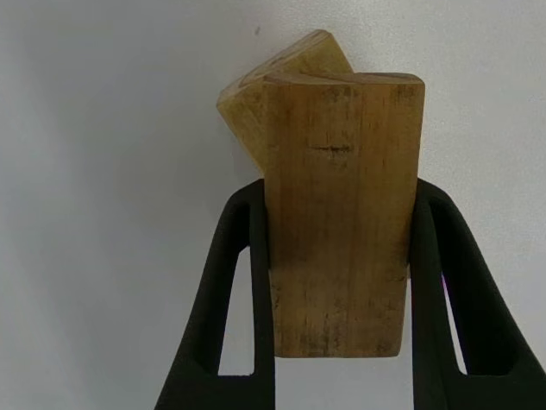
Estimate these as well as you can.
How far does the camera sit from the rectangular block near <341, 221>?
Answer:
0.121 m
Does the spot at <149, 134> or the arched block near <279, 85> sit farther from the camera?
Answer:
the spot at <149, 134>
Depth estimate for the spot at <124, 62>, please.
Answer:
0.165 m
Camera distance of the spot at <291, 239>?
Answer:
0.123 m
For the spot at <94, 273> and the spot at <536, 392>, how much farther from the camera is the first?
Answer:
0.104 m
Which has the larger distance to the camera, the spot at <405, 85> or the spot at <480, 62>?
Answer:
the spot at <480, 62>
What distance is there between the arched block near <279, 85> and the rectangular block near <341, 221>?
Answer:
0.032 m
